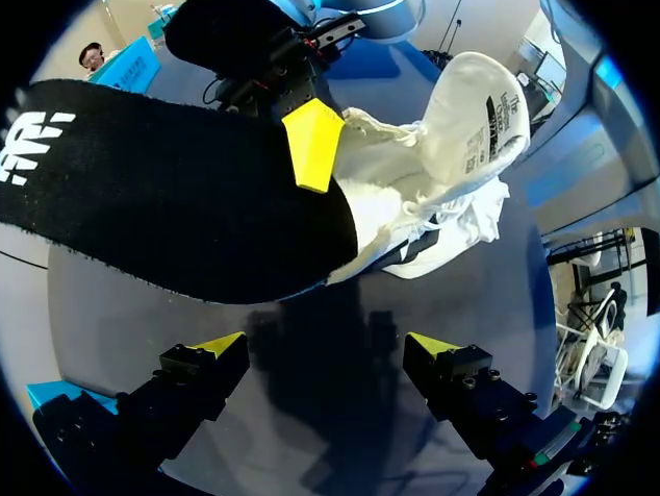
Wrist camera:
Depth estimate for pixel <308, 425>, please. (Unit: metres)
Approx. 0.159 m
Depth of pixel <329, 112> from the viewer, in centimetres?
Approx. 8.4 cm
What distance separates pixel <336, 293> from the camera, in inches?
Approx. 7.6 in
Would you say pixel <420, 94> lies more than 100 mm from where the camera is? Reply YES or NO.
YES
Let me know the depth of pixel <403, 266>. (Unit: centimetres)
Approx. 17.9 cm
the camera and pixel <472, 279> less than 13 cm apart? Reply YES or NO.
NO
